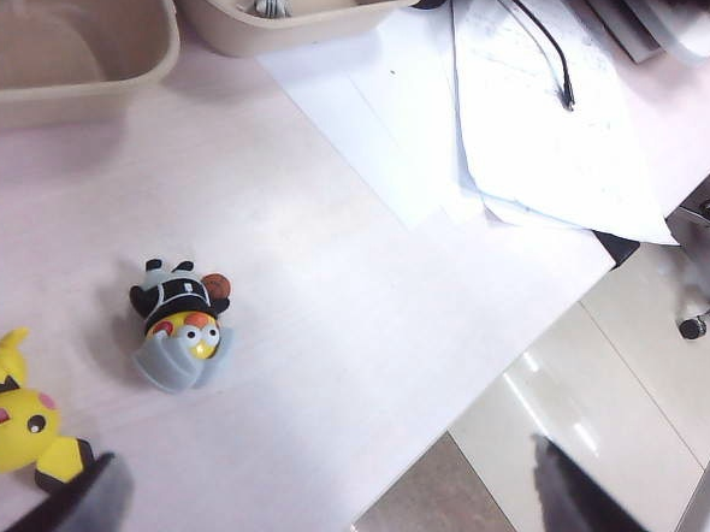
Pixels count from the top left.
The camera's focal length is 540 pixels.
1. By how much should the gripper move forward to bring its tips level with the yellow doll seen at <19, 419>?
About 7.4 centimetres.
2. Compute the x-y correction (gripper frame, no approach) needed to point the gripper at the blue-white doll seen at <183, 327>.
Left by 7.4 centimetres / down by 6.3 centimetres.
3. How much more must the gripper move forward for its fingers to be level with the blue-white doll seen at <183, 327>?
About 11.8 centimetres.
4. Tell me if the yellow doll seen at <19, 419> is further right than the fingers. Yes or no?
No.
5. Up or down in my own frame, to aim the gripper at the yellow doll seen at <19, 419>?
Down.
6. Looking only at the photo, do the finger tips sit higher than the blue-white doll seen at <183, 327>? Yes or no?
No.
